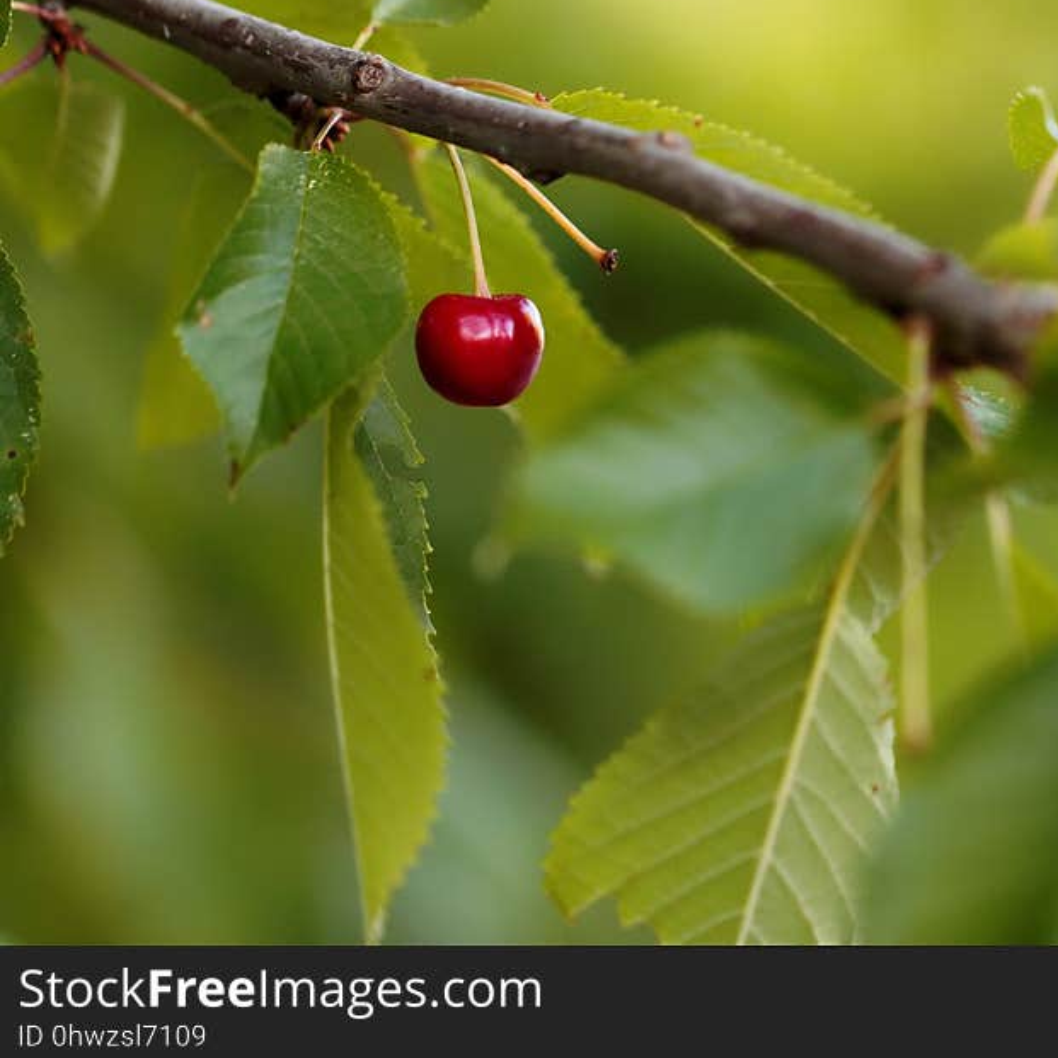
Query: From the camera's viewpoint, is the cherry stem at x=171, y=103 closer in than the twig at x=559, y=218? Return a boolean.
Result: false
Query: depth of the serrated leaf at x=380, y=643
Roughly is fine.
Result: 42 centimetres
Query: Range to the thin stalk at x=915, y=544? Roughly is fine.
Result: 32 centimetres
